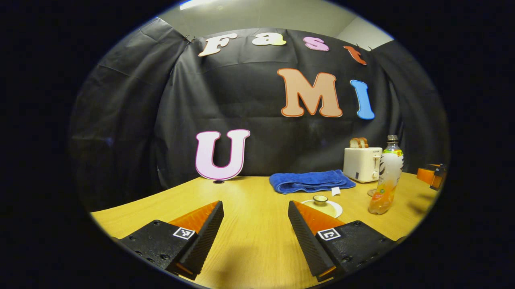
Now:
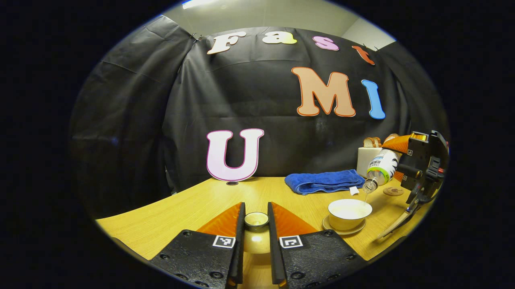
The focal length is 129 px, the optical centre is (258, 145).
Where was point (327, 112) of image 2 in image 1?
[312, 113]
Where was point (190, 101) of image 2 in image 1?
[181, 103]
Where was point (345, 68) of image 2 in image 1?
[334, 69]
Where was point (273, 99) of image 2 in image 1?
[259, 101]
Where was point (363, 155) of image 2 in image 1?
[349, 155]
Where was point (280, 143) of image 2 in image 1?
[265, 143]
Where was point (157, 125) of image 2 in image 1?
[149, 126]
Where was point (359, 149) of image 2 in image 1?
[346, 149]
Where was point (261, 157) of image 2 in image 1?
[247, 157]
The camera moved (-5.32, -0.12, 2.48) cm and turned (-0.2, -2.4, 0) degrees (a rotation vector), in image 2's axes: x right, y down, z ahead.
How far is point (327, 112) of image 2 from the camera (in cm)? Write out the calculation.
Same point in image 1: (312, 113)
Lens distortion: too large to triangulate
Depth ≈ 67.7 cm
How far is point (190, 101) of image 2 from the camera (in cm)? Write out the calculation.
Same point in image 1: (181, 103)
Lens distortion: too large to triangulate
Depth ≈ 77.4 cm
